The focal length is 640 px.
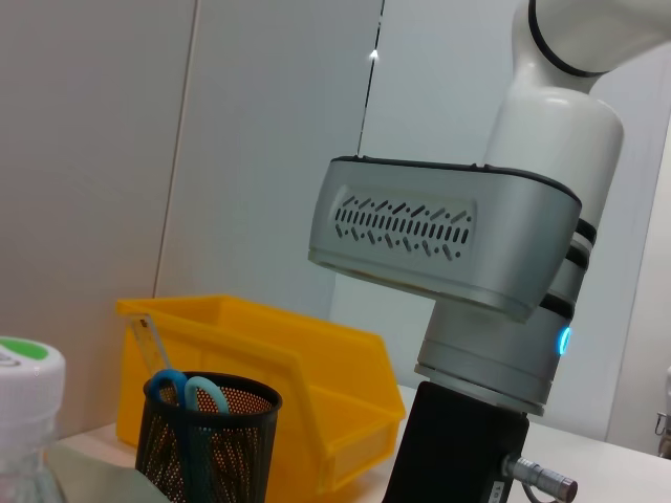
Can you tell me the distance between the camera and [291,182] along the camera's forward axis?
31.50 inches

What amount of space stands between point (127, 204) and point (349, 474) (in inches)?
11.48

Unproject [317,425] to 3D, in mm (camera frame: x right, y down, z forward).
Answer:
(-8, 120, 444)

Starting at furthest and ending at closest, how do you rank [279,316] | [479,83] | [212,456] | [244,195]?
[479,83]
[244,195]
[279,316]
[212,456]

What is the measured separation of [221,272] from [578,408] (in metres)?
0.484

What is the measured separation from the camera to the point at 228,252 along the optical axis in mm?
704

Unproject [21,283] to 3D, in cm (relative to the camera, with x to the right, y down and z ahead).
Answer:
(-22.6, 2.2, 47.6)

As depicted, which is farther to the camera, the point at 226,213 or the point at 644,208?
the point at 644,208

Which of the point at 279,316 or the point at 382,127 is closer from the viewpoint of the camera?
the point at 279,316

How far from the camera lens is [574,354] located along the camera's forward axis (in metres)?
0.823

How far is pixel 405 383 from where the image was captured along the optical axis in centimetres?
91.7

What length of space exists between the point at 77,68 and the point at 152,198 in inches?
5.33

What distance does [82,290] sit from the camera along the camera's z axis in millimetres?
530

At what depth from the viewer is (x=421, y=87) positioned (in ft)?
3.003

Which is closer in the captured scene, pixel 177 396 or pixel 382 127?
pixel 177 396

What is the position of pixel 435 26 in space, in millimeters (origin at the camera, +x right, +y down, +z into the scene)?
(152, -322, 909)

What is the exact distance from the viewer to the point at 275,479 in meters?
0.467

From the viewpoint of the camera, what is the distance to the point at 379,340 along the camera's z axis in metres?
0.571

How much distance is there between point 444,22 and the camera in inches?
35.60

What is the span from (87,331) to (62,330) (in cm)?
2.7

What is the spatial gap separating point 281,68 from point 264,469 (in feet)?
1.606

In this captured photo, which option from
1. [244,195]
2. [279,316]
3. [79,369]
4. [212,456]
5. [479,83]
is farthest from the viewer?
[479,83]

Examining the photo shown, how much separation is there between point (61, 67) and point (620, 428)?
94.93 inches
